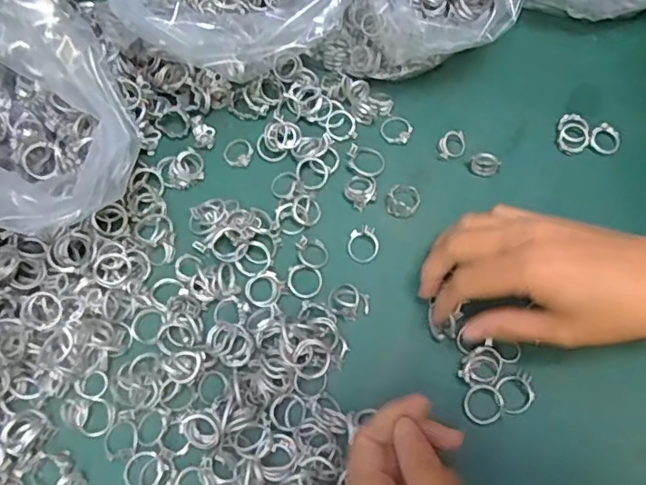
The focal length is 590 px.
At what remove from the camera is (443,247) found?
325 mm

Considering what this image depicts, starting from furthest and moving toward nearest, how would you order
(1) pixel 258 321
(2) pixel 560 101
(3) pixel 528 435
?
1. (2) pixel 560 101
2. (1) pixel 258 321
3. (3) pixel 528 435

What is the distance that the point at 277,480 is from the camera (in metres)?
0.319

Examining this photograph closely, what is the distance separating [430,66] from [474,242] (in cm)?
16.0

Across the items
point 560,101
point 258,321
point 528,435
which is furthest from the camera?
point 560,101

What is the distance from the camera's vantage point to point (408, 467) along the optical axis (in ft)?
0.871

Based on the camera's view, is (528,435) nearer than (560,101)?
Yes

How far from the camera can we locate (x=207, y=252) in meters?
0.383

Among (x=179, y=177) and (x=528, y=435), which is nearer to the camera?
(x=528, y=435)

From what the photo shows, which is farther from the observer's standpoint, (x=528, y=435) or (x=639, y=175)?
(x=639, y=175)

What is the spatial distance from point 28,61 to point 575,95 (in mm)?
354

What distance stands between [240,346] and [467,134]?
0.682 feet

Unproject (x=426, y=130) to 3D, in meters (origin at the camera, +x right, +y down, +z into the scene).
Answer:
(0.073, -0.078, 0.406)

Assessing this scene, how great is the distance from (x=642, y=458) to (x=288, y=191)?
26.6cm

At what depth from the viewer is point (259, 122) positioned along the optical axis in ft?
1.384

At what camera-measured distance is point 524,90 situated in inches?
16.26

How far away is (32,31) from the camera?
36.1 cm

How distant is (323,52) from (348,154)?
0.090 m

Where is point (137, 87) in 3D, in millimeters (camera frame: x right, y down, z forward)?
(-128, -107, 416)

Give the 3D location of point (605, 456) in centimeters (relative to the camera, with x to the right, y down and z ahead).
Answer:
(15.6, 11.8, 31.5)

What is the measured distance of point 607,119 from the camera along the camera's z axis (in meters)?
0.394

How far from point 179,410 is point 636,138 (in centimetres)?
34.5

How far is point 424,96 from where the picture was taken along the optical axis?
0.413 m
